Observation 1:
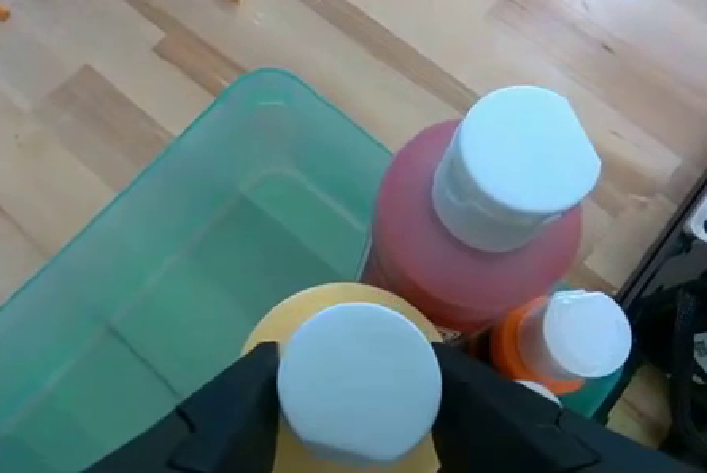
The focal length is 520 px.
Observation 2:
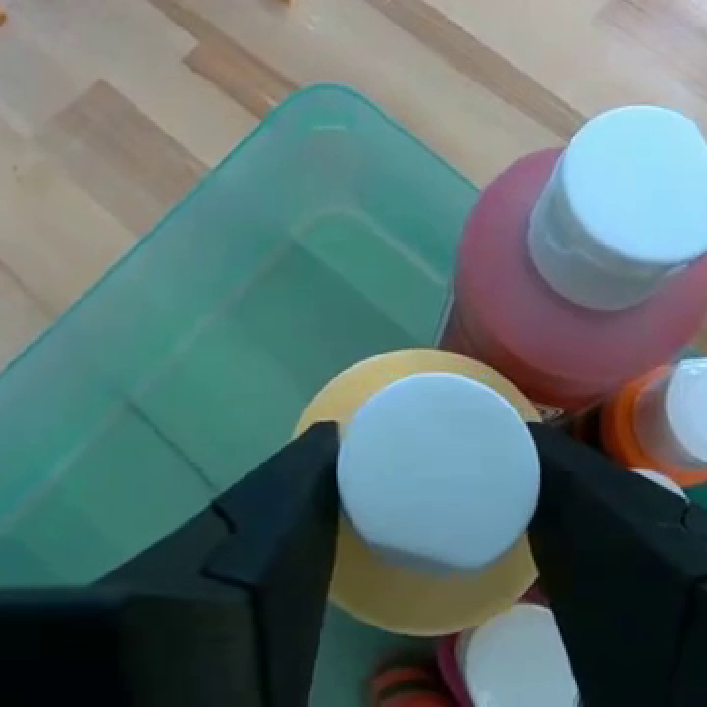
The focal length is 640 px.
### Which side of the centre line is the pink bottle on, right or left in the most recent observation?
right

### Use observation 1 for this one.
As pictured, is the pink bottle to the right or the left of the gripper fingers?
right

